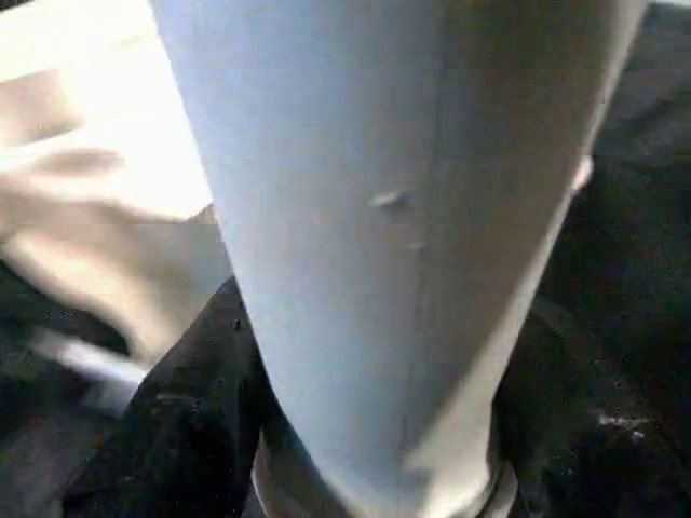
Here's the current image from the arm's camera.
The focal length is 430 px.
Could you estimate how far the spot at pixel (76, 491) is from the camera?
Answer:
It's about 0.054 metres away.
